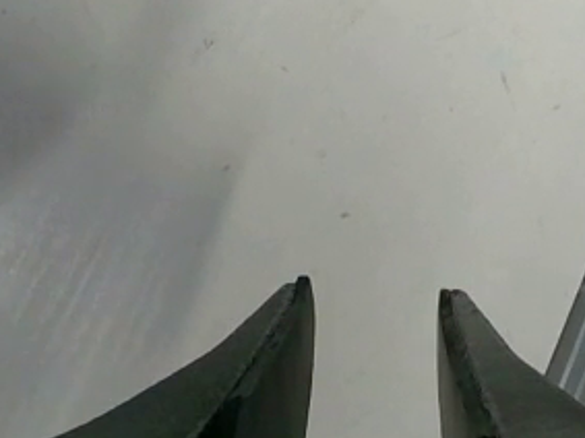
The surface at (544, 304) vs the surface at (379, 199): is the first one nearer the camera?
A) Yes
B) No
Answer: B
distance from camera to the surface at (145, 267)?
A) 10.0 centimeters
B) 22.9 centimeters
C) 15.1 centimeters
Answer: B
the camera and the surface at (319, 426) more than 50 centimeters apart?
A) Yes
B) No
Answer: B
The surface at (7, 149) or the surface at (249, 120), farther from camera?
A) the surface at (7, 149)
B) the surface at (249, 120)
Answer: B
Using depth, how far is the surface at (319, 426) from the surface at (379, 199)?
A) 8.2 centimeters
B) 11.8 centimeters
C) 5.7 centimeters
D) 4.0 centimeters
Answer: A
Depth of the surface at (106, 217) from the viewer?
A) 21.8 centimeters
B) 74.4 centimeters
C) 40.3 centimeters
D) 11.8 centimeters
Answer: A
